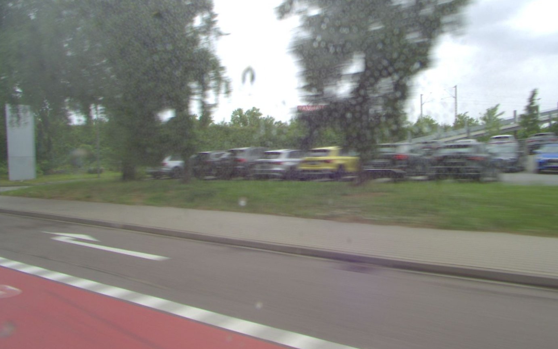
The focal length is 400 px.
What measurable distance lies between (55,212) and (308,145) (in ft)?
26.9

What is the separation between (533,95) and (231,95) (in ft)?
94.0

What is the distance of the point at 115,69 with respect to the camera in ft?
49.0

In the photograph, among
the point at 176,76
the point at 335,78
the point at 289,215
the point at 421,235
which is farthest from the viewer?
the point at 176,76

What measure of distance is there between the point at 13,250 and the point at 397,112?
335 inches

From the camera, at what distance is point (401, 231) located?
7709mm

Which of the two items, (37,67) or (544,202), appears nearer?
(544,202)

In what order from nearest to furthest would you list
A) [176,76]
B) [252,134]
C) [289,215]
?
[289,215], [176,76], [252,134]

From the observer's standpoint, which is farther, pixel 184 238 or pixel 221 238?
pixel 184 238

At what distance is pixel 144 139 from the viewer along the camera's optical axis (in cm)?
1462

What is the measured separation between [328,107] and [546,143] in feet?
69.4

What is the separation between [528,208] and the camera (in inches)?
301

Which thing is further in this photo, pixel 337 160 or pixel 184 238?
pixel 337 160

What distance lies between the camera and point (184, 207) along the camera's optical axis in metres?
12.6

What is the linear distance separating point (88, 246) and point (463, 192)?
8.13 metres

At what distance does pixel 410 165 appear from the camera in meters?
14.3

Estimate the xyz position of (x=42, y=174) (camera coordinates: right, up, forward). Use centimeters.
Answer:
(-2037, 4, 3656)

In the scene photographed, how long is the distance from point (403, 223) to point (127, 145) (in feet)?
37.2

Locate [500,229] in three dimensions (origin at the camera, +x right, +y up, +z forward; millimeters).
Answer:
(4250, -1008, 7224)

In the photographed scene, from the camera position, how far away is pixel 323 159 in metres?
15.5

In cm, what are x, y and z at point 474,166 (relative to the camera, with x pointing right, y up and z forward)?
(627, 25, 1215)

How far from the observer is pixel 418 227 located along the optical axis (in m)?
7.92

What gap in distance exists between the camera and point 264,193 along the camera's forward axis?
12.1 metres
